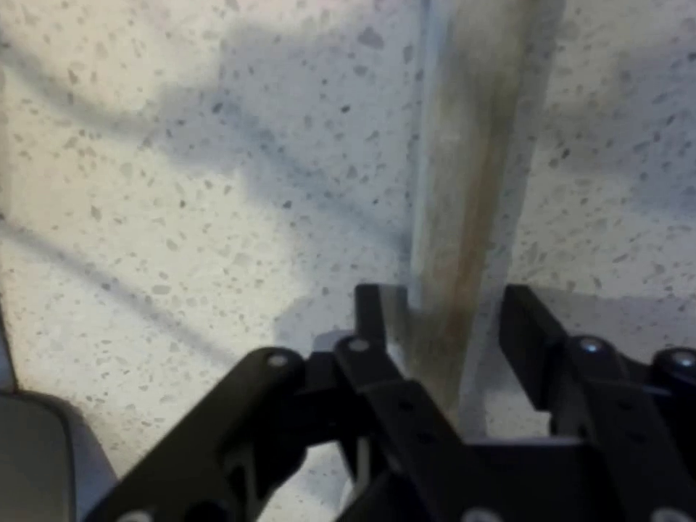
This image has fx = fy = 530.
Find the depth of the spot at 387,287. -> Estimated at 0.166 m.
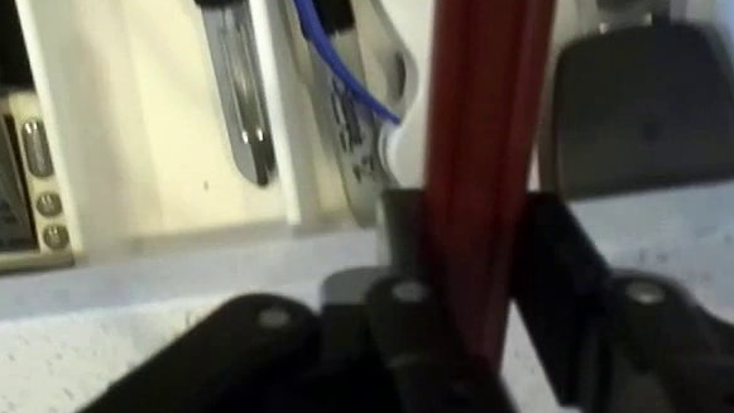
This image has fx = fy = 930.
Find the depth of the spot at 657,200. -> Estimated at 0.291 m.
